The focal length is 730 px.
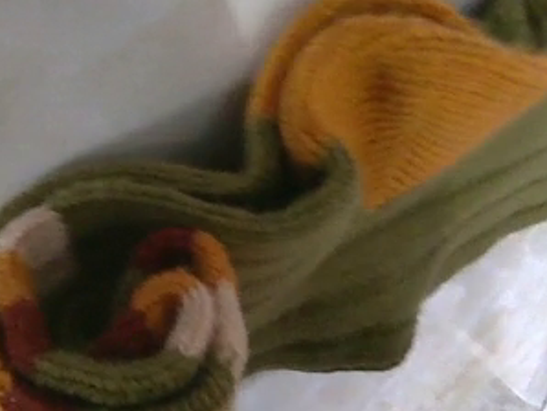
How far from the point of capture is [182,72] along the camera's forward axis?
10.1 centimetres

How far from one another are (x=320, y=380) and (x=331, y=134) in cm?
13.3

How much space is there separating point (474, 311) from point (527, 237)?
39 mm

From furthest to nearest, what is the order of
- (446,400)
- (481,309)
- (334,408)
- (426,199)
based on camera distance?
(446,400)
(481,309)
(334,408)
(426,199)

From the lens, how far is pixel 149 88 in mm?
99

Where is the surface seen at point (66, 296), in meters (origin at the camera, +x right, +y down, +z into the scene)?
(-0.031, 0.014, 0.104)

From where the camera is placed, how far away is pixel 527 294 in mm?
311

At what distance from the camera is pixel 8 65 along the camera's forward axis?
8.2 cm

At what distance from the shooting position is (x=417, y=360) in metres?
0.28

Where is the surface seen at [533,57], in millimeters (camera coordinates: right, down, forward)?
(44, -25, 130)

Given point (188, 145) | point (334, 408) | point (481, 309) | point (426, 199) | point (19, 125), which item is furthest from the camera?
point (481, 309)

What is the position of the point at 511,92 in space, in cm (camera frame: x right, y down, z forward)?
(4.0, -1.9, 13.1)

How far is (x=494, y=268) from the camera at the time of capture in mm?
257

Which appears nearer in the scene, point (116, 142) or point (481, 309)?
point (116, 142)

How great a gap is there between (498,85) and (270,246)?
49 millimetres

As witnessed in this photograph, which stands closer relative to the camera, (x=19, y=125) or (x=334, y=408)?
(x=19, y=125)

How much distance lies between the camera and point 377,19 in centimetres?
10.9

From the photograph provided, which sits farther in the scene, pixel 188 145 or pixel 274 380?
pixel 274 380

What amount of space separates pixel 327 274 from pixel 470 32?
0.05 m

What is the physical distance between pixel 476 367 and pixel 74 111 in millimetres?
298

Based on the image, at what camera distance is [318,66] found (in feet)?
0.35

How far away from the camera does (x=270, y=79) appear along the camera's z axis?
107 mm
